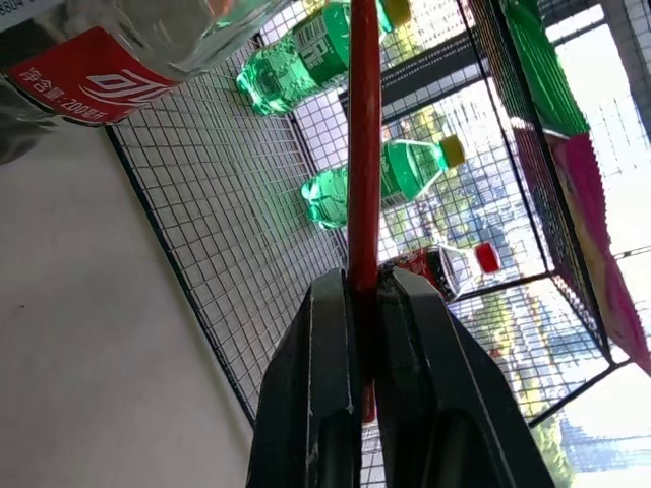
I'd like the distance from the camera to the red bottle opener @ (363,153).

Approximately 8.1 cm.

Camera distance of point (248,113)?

Approximately 36.7 cm.

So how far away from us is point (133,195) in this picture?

Approximately 21.0 cm.

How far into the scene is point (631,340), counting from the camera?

Approximately 21.9 cm.

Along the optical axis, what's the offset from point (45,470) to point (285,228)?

Approximately 22.2 cm.

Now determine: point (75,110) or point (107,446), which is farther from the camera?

Point (107,446).

